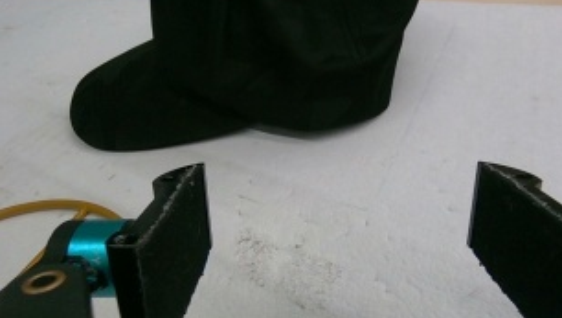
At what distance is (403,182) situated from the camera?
18.4cm

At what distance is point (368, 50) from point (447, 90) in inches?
2.35

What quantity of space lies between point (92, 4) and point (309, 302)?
495 mm

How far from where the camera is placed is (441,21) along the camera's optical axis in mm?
310

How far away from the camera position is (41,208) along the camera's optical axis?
0.212 meters

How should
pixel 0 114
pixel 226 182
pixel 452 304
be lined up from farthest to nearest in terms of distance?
pixel 0 114, pixel 226 182, pixel 452 304

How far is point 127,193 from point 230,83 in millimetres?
80

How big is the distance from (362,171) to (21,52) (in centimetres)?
39.3

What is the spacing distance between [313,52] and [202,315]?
0.447 feet

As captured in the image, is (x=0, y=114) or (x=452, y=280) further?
(x=0, y=114)

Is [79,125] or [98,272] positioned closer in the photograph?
[98,272]

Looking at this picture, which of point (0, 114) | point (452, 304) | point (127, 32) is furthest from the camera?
point (127, 32)

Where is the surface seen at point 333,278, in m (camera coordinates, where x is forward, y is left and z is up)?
(0.151, -0.020, -0.046)

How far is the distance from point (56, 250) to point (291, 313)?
9.1 cm

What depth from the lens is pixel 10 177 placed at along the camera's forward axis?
0.801 ft

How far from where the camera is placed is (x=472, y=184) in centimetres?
17.7

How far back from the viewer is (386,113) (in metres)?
0.230

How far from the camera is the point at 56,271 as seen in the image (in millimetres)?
65

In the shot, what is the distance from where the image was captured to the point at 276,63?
212 mm

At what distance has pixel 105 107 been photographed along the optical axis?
26.6 cm

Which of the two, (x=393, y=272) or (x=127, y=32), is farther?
(x=127, y=32)

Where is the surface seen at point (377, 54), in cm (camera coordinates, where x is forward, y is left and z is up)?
(21.4, -5.2, 5.6)

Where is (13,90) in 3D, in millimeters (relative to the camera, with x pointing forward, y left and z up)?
(345, 224, 57)
